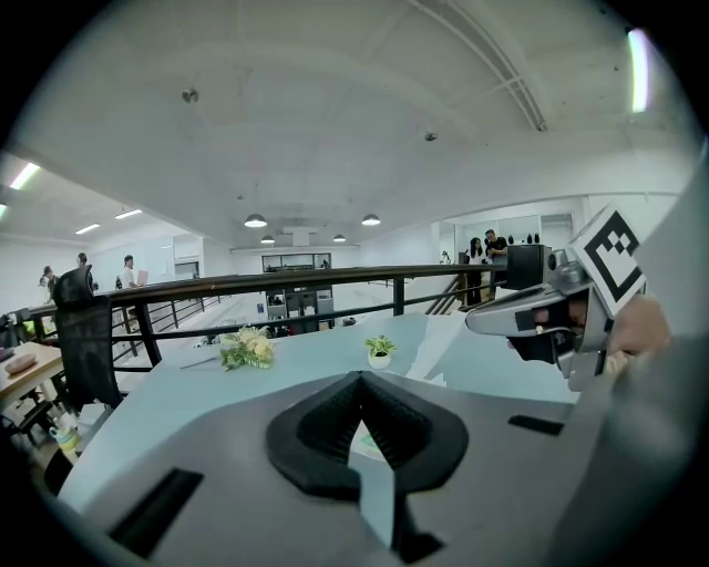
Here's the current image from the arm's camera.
How far is the surface at [377, 172] from where the picture was taken? No need to be exact. Don't use digits.
=> Twelve feet.
How far back from the lens is the surface at [450, 143]? No need to be exact. Don't use digits.
=> Eight feet.
I'd like the distance from the camera to the surface at [331, 157]. No need to be exact. Don't use digits.
=> Ten feet.
Need the farther of the surface at [466, 199] and the surface at [263, 350] from the camera.
=> The surface at [466, 199].
the surface at [453, 224] or the surface at [350, 166] nearer to camera
=> The surface at [350, 166].
